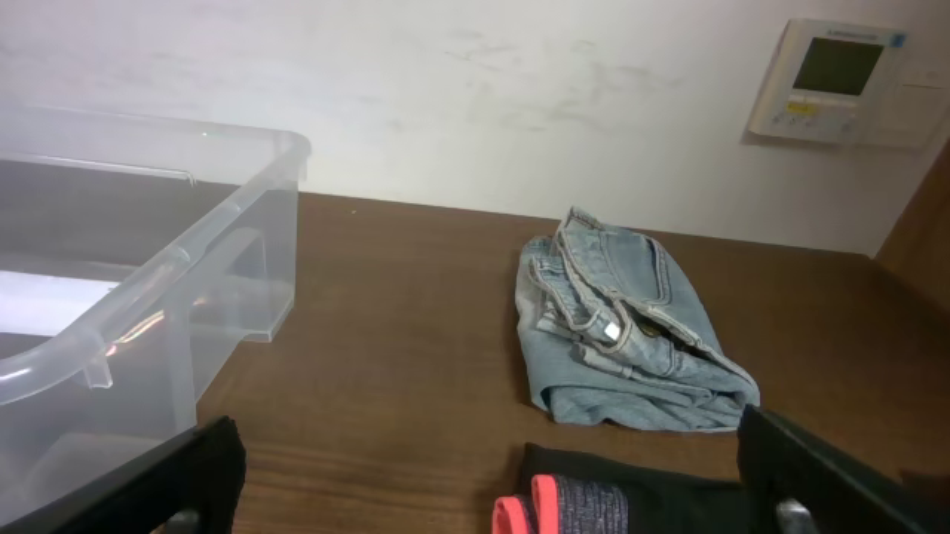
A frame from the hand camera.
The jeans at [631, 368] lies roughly 29 cm from the fingertips.
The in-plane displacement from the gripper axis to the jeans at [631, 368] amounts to 12 cm right and 14 cm down.
